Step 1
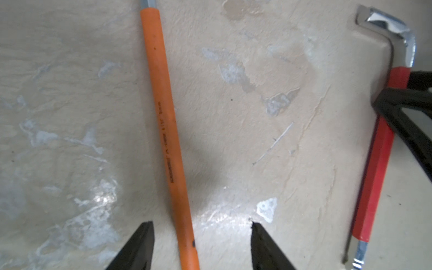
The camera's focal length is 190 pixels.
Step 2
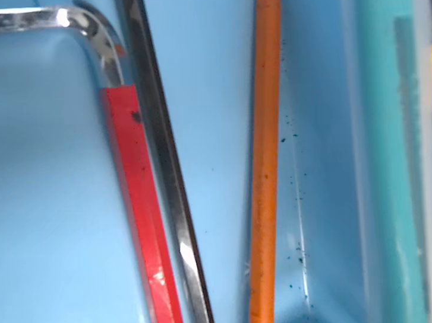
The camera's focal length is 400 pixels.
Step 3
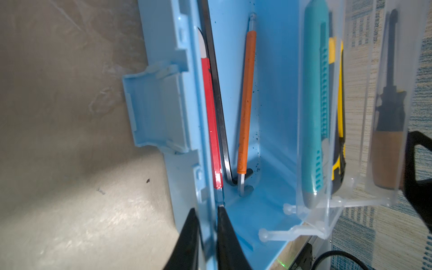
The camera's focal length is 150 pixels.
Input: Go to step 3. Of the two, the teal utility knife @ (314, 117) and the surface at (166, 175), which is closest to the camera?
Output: The teal utility knife @ (314, 117).
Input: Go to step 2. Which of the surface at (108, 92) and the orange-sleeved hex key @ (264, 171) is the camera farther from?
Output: The orange-sleeved hex key @ (264, 171).
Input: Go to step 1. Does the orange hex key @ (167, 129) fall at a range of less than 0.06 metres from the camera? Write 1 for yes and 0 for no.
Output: 0
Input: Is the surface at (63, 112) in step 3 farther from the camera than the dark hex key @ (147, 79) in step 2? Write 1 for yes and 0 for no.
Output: 0
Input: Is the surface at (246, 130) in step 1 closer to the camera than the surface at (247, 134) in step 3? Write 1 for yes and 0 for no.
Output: 1
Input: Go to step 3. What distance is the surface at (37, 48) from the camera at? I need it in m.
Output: 0.087 metres.
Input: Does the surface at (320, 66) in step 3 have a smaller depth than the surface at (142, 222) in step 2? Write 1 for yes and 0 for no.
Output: 1
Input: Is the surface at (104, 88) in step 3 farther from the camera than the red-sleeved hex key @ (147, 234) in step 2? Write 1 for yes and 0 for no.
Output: 0
